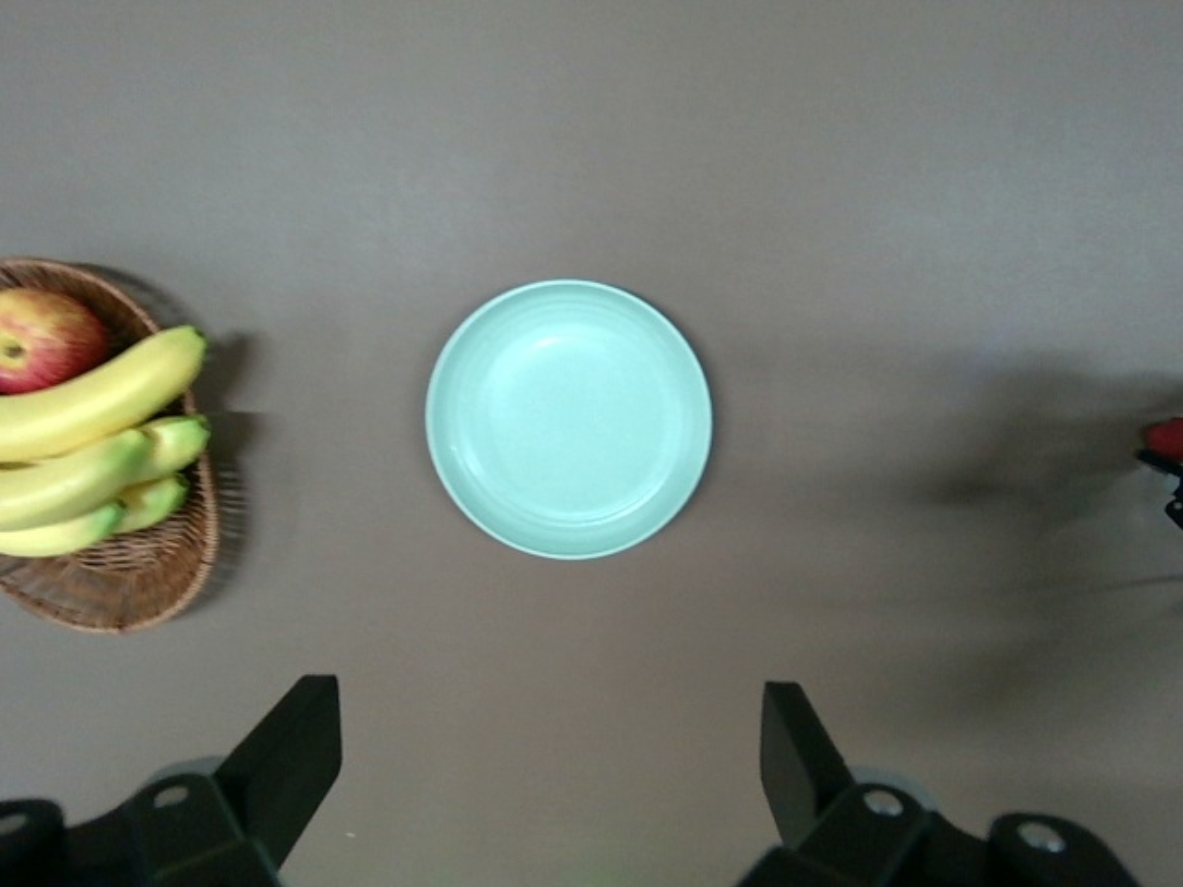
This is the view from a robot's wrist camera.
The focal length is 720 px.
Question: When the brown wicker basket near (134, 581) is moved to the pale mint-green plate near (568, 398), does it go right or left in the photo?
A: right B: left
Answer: A

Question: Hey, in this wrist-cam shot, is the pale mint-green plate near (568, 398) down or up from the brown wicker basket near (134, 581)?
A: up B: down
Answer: A

